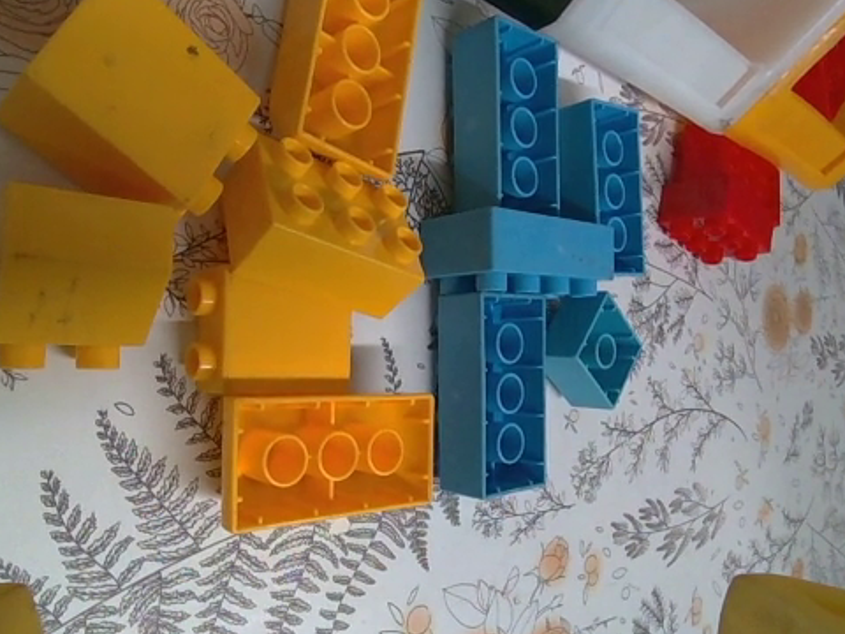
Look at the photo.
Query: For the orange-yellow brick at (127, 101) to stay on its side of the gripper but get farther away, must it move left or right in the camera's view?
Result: left
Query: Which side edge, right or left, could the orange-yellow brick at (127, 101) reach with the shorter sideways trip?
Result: left
